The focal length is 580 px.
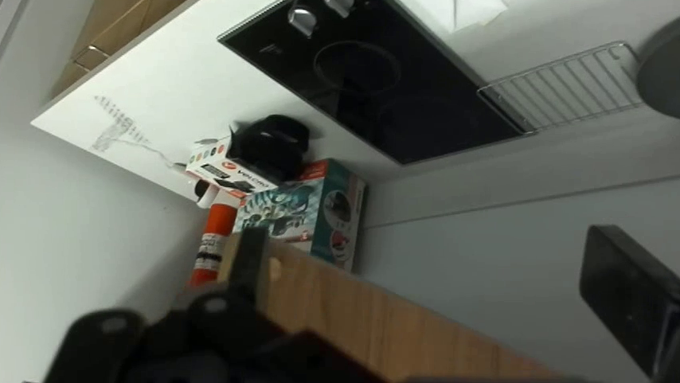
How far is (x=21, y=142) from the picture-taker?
4.603ft

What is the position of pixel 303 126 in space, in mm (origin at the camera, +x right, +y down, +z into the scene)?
(-74, -132, 1174)

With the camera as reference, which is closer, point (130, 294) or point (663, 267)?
point (663, 267)

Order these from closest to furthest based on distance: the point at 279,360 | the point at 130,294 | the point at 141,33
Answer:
the point at 279,360, the point at 141,33, the point at 130,294

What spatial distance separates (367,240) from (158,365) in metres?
1.237

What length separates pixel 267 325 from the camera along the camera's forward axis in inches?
4.29

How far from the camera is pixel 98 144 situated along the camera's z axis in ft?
4.706

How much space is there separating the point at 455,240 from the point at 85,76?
83.5 centimetres

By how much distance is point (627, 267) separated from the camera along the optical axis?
141 millimetres

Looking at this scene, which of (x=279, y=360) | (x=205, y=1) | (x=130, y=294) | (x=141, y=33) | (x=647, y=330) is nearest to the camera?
(x=279, y=360)

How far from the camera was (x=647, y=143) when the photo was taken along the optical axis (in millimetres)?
1008

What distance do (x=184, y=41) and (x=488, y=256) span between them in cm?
68.0

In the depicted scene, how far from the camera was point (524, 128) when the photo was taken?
41.97 inches

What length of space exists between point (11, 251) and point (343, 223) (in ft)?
2.594

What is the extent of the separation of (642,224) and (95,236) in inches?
48.43

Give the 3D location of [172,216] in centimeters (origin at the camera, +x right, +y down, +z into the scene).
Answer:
(-47.4, 7.0, 163.0)

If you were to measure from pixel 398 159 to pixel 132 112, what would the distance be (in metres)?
0.583

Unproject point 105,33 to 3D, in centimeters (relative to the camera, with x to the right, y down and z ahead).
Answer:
(-53.9, -36.4, 130.5)

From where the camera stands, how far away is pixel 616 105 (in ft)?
3.177

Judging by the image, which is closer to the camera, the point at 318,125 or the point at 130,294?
the point at 318,125

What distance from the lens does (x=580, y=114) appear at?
1.008 meters

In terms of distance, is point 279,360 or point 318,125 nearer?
point 279,360

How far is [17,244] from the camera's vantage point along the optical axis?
4.470ft
